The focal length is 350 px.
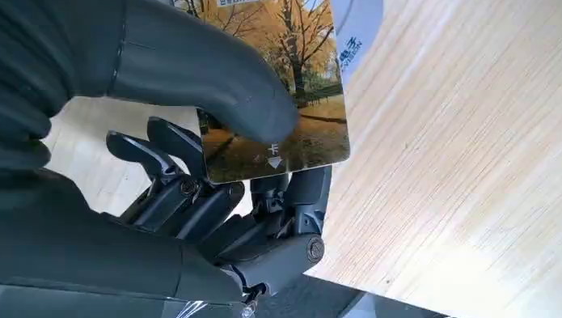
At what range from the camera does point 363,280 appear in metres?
0.28

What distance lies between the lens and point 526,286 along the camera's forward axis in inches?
13.79

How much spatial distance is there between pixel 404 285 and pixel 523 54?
0.649ft

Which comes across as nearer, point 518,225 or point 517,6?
point 517,6

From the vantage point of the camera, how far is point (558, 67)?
218 millimetres

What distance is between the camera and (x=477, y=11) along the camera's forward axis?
18.4 cm

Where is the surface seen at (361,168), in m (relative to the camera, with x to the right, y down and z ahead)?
(0.051, 0.006, 0.217)

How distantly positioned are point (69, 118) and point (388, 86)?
0.538 feet

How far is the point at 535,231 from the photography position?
12.11 inches

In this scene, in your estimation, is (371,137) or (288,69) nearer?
(288,69)

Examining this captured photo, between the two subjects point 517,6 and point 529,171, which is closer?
point 517,6

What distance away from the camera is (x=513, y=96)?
0.725ft

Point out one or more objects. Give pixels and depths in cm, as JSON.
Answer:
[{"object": "card", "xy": [316, 70], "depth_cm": 11.6}]

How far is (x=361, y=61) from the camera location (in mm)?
181

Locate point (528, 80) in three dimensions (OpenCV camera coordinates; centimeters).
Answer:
(15.7, -5.0, 21.7)

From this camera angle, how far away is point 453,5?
17.9 cm

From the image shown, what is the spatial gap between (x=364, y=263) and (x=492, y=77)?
15.6 cm

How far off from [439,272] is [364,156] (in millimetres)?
160
